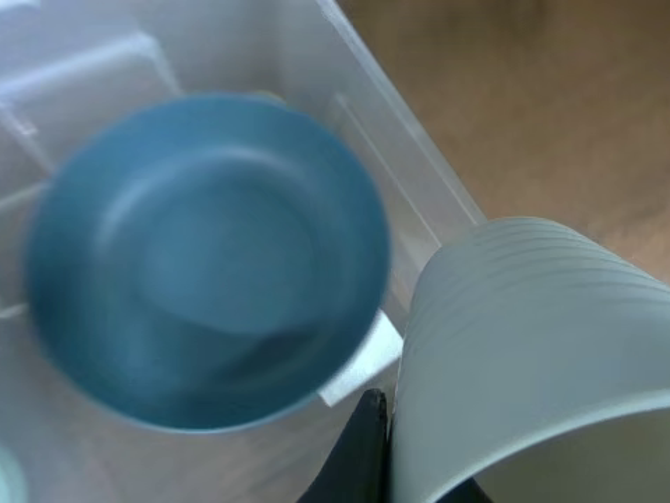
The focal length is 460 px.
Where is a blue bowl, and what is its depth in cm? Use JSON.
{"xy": [207, 249], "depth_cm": 31.5}
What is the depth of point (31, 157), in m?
0.321
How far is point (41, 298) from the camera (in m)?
0.249
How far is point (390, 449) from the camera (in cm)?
7.6
